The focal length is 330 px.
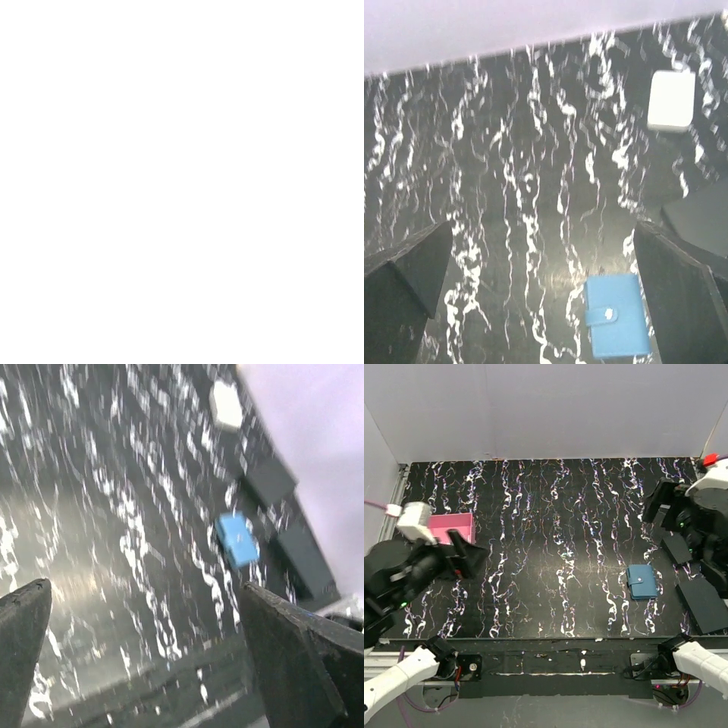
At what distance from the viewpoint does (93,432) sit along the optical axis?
603 millimetres

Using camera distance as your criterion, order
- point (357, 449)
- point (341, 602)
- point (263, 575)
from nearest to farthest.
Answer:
point (263, 575)
point (357, 449)
point (341, 602)

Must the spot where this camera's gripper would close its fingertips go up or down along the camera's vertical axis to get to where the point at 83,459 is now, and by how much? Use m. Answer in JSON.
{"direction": "up", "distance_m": 0.173}

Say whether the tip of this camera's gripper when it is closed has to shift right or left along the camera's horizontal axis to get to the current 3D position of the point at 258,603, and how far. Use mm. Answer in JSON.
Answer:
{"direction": "right", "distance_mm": 47}

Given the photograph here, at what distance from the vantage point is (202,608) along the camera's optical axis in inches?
23.76

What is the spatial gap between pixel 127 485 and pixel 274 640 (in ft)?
1.743

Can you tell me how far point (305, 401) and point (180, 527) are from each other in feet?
1.649

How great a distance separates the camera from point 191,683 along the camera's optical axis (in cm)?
54.2

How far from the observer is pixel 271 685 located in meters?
0.116

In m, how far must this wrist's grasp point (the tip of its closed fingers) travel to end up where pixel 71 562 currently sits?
0.381

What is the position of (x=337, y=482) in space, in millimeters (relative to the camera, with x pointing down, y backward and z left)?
(-153, -832, -374)

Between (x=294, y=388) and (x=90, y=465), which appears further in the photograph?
(x=294, y=388)

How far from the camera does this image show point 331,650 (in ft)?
0.263

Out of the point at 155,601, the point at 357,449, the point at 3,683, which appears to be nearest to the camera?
the point at 3,683

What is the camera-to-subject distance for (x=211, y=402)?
83.1 cm

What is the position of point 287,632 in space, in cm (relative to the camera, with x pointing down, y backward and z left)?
(2.6, -10.3, -3.2)

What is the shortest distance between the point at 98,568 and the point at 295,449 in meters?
0.649

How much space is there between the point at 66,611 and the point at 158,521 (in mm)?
239

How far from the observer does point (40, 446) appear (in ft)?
1.744

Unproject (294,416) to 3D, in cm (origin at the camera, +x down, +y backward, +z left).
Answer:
(-33.7, -88.6, -29.1)

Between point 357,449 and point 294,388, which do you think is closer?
point 357,449

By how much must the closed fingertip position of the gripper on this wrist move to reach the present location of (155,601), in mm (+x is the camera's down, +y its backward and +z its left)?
(75, -406, 29)

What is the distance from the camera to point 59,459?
0.544 metres

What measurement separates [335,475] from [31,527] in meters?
0.710

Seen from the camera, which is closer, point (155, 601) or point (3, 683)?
point (3, 683)

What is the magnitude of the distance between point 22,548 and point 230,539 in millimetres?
395

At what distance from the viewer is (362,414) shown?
0.764 m
